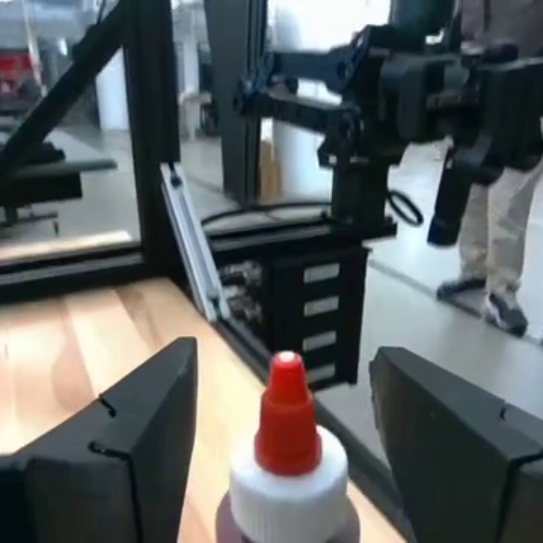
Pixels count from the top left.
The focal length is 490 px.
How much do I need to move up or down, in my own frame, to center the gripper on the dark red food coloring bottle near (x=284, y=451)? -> 1.4 centimetres down
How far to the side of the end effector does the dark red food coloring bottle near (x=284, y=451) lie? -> 0.2 centimetres left
